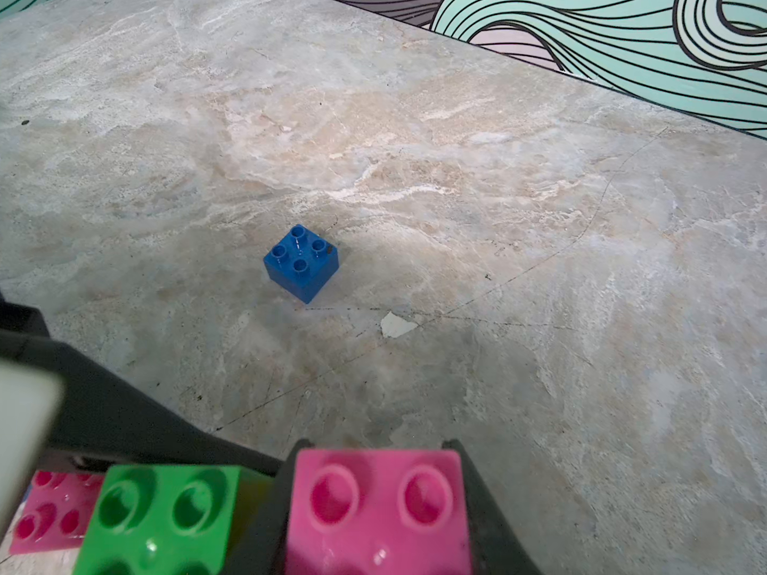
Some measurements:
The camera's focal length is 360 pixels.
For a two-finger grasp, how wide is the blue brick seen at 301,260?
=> 3.6 centimetres
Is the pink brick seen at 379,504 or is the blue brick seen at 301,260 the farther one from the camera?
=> the blue brick
